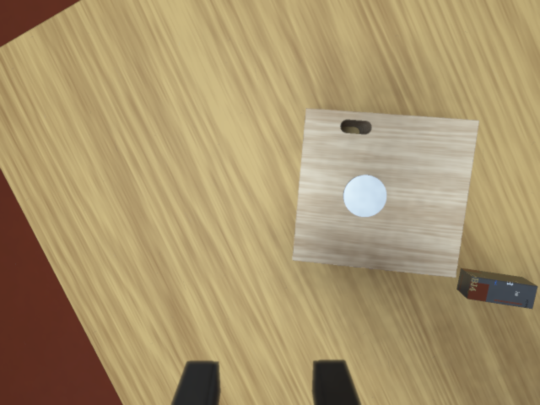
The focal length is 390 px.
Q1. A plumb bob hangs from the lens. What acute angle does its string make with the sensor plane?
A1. About 81 degrees

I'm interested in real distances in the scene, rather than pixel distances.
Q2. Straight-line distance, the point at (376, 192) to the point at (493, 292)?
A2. About 16.3 cm

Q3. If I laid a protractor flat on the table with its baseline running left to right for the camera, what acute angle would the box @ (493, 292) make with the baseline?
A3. About 7 degrees

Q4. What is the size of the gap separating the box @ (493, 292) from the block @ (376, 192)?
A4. About 3.6 cm

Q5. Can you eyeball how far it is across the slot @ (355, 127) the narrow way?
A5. About 1.1 cm

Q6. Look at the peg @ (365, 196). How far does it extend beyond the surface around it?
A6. About 0.7 cm

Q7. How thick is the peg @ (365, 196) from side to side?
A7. About 3.3 cm

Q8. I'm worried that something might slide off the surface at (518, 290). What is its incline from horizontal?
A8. About 0 degrees

